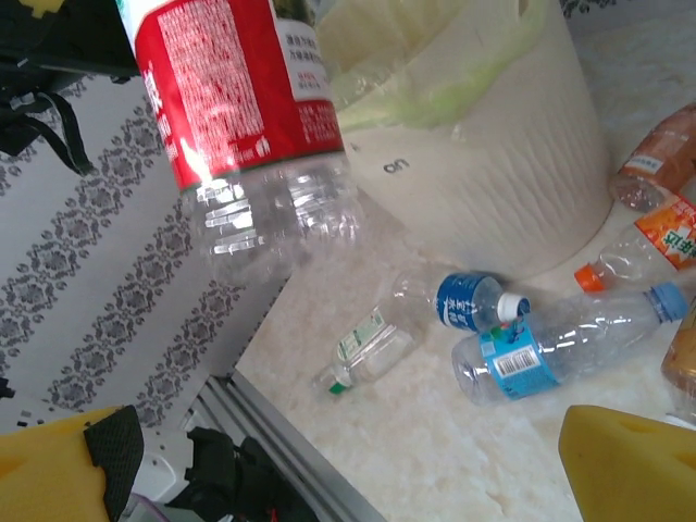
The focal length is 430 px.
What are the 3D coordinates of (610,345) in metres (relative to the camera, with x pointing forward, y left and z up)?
(0.359, -0.222, -0.068)

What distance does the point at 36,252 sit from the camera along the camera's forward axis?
0.64 m

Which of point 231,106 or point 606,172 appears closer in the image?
point 231,106

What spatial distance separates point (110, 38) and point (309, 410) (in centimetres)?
52.8

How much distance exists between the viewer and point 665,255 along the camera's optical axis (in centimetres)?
36.0

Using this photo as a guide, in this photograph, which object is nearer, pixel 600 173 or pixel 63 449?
pixel 63 449

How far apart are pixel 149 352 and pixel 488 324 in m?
0.60

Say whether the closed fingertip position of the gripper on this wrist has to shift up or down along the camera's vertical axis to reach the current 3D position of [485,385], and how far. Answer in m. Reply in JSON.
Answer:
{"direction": "down", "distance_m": 0.075}

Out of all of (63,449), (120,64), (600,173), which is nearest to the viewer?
(63,449)

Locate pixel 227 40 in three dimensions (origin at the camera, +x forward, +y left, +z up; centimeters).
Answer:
(12.5, 3.6, 6.6)

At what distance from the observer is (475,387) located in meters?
0.40

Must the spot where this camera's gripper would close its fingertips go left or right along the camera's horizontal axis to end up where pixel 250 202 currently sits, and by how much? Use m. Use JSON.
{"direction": "left", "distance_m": 0.031}

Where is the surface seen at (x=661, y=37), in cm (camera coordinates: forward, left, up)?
(52.9, -39.1, 28.5)

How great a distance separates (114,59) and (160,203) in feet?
1.94

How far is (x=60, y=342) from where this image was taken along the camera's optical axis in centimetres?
68.0

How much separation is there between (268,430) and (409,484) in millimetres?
275

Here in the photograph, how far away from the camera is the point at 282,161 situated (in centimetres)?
13.4

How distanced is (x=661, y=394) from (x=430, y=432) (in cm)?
22.1

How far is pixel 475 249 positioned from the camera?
1.456 feet

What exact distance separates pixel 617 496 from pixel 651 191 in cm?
41.2

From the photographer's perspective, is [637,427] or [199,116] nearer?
[637,427]

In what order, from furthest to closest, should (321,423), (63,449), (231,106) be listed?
(321,423), (231,106), (63,449)

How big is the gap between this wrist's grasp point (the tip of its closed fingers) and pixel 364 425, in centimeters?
46.9

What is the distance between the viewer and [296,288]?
0.79 m

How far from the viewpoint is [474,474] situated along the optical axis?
41.5 centimetres

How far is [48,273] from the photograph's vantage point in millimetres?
654

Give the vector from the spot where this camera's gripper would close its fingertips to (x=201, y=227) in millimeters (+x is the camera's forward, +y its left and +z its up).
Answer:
(48, 49, 48)
